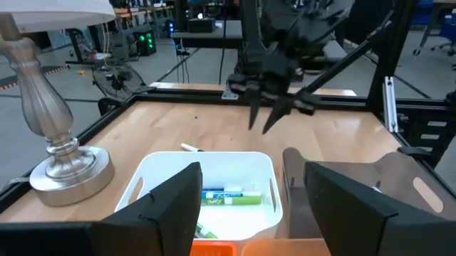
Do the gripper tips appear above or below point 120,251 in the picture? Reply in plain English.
The gripper tips appear above point 120,251 in the picture.
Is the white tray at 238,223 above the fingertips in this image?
No.
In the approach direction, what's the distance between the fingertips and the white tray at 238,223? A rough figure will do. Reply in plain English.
The forward distance from the fingertips along the gripper's axis to the white tray at 238,223 is 18 centimetres.
